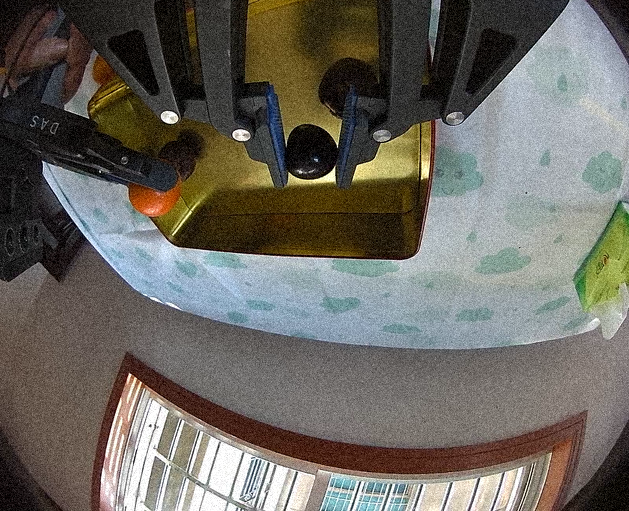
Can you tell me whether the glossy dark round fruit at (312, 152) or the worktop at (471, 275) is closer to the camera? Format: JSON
{"result": "glossy dark round fruit"}

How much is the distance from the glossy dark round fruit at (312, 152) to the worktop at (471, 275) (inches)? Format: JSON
{"result_in": 8.9}

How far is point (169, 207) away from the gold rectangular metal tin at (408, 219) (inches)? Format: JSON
{"result_in": 6.9}

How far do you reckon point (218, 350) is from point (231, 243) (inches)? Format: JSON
{"result_in": 21.5}

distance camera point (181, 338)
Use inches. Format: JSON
{"result_in": 26.0}

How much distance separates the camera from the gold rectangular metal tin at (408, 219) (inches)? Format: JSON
{"result_in": 7.0}

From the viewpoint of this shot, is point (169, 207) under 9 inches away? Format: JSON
{"result": true}

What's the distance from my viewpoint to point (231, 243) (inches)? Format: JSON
{"result_in": 8.2}

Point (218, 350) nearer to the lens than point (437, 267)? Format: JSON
{"result": false}

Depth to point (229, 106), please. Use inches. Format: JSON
{"result_in": 2.5}

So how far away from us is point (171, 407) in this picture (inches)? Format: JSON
{"result_in": 23.3}

